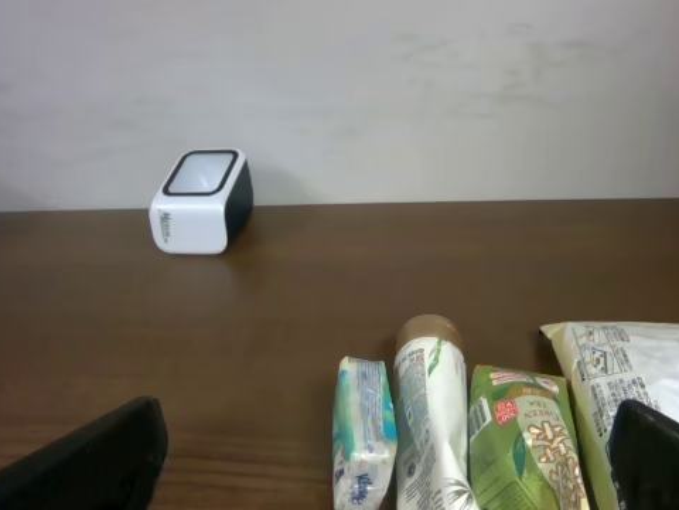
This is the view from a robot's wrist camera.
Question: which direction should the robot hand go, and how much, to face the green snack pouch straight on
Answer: Right 69 mm, down 120 mm

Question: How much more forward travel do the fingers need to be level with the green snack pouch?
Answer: 97 mm

